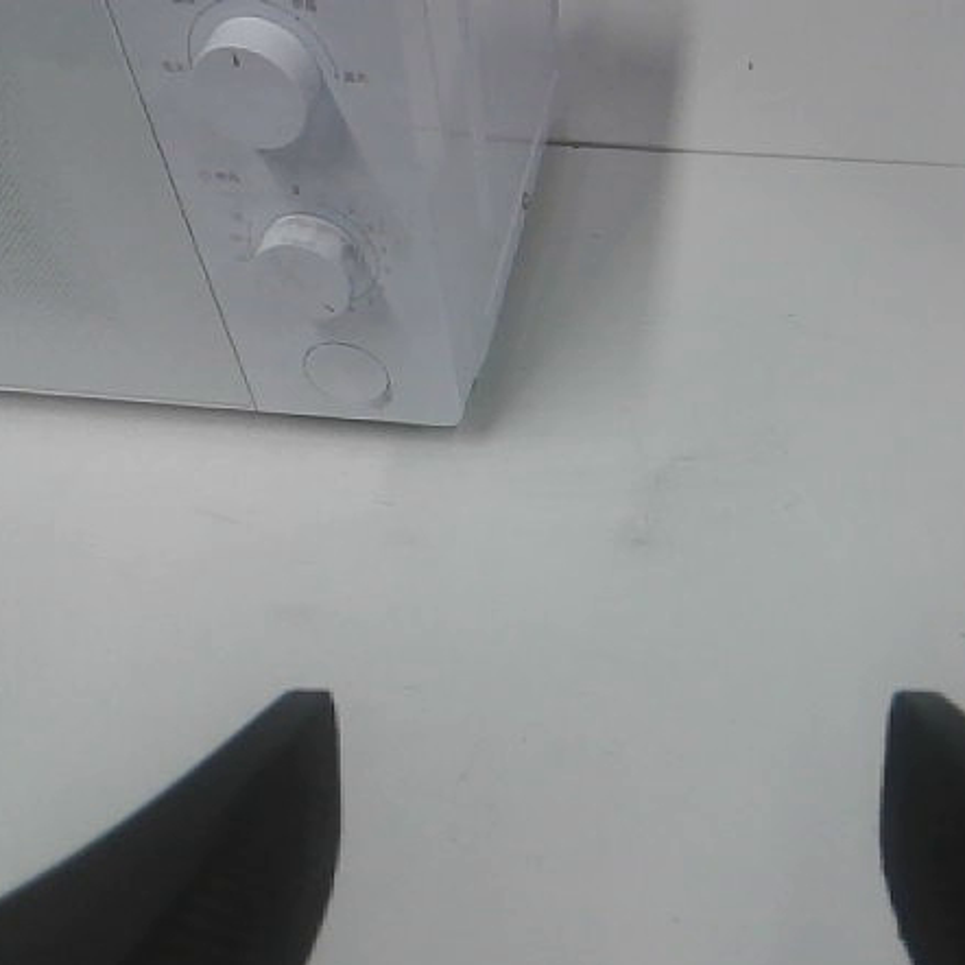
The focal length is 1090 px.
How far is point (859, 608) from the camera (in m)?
0.44
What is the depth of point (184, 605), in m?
0.44
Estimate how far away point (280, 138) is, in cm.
35.5
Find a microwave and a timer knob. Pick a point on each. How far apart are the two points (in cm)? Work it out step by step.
Microwave: at (252, 206), depth ≈ 39.8 cm
Timer knob: at (311, 263), depth ≈ 39.4 cm
Gap in the image plane ≈ 3.1 cm
Depth gap = 39.8 - 39.4 = 0.4 cm
Straight-line distance = √(gap in the image plane² + depth gap²) = √(3.1² + 0.4²) = 3.1 cm
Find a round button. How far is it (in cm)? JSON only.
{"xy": [256, 77], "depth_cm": 33.9}
